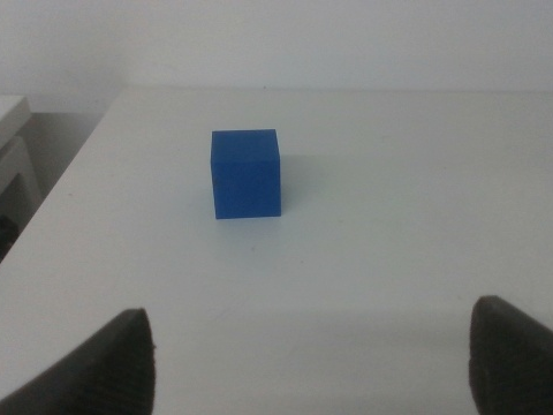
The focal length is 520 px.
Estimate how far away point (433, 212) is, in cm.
41.4
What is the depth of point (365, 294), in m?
0.336
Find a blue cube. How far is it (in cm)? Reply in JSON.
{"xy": [247, 173], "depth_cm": 37.9}
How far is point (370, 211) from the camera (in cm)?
41.4
